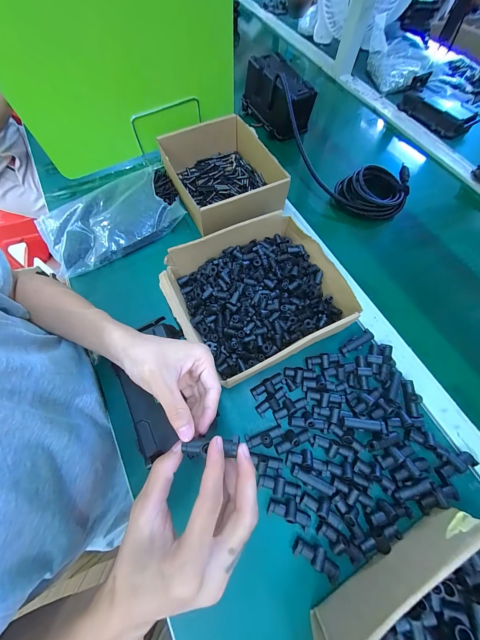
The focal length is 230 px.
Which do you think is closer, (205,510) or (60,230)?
(205,510)

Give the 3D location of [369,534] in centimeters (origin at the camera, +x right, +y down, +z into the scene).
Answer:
(15.1, 25.1, 27.1)

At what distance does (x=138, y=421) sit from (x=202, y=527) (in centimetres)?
17.3

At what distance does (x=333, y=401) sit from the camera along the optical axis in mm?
323

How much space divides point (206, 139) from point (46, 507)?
613 millimetres

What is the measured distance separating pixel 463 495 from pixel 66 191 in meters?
0.829

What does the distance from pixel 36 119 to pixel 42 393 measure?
1.659ft

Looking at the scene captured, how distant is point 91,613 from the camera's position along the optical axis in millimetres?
169

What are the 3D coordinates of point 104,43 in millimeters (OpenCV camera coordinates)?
(-156, -319, 267)

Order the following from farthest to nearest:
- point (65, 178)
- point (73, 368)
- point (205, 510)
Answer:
point (65, 178)
point (73, 368)
point (205, 510)

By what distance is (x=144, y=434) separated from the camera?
0.289m

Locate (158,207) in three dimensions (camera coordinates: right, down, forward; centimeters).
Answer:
(-14.8, -20.4, 41.9)

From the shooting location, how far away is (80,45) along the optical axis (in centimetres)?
28.1

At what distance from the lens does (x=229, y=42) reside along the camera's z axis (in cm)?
22.8

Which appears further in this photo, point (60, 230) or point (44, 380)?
point (60, 230)

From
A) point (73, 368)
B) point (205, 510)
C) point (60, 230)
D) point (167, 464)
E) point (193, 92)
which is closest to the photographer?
point (205, 510)

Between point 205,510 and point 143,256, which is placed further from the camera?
point 143,256

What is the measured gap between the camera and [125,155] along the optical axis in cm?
49.7

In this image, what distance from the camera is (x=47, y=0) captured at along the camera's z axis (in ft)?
0.781

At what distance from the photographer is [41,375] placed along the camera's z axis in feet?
0.782

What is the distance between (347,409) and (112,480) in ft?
1.141

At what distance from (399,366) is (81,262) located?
54.8 cm

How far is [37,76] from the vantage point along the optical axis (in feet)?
1.140
